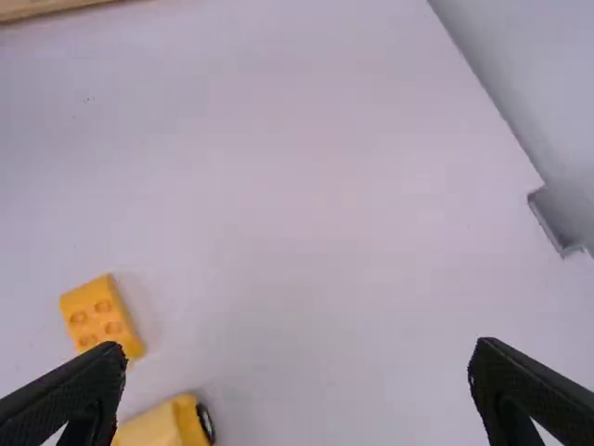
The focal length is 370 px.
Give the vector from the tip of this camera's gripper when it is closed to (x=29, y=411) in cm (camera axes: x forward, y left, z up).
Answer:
(-3.2, 4.8, 0.3)

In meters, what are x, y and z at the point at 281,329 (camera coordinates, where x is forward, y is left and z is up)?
(0.269, 0.012, -0.075)

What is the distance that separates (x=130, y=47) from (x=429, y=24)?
0.290 meters

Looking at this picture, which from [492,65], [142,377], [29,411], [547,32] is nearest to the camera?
[29,411]

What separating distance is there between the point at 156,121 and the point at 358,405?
0.270 meters

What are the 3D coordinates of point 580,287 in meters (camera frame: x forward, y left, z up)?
(0.322, -0.253, -0.054)

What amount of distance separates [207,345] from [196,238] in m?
0.078

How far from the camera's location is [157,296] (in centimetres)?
26.0

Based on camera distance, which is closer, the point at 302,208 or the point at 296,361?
the point at 296,361

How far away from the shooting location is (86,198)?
0.269 meters

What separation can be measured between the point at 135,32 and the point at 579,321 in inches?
18.03

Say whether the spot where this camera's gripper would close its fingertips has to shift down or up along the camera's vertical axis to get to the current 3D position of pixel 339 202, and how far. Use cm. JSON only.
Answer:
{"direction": "up", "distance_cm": 5.6}

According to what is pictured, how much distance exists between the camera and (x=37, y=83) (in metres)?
0.285

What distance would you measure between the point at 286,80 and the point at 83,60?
6.60 inches

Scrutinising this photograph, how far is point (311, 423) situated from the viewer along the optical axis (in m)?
0.256

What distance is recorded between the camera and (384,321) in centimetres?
28.4

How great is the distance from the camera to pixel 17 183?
0.263 meters

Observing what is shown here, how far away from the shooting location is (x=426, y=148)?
331 millimetres

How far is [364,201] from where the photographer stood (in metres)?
0.307

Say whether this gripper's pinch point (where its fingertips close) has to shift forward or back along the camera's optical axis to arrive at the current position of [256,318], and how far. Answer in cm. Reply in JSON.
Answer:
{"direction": "forward", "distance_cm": 17.3}

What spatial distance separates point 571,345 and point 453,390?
118 millimetres

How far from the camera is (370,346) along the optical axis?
0.909 feet

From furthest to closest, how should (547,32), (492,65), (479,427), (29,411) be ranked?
(492,65), (547,32), (479,427), (29,411)

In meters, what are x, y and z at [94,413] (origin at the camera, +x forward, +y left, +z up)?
(0.083, 0.047, -0.043)

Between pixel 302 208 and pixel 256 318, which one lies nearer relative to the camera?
pixel 256 318

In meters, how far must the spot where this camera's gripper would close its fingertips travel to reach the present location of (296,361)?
0.182

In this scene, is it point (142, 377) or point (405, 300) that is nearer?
point (142, 377)
